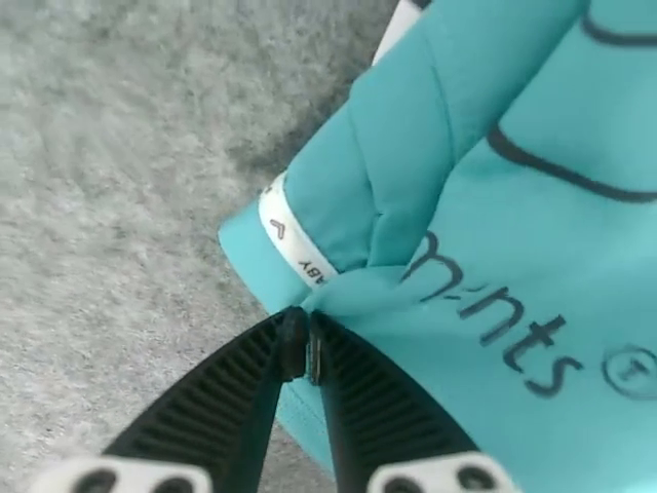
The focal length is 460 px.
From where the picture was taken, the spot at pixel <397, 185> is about 11.5cm away.
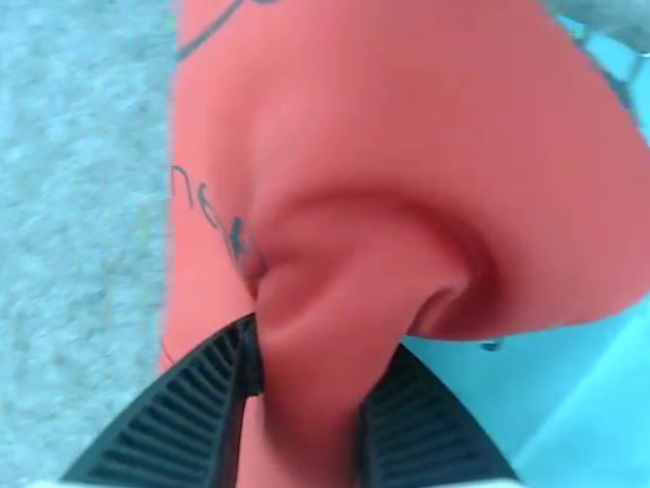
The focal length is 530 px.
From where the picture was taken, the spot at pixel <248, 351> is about 11.8cm away.
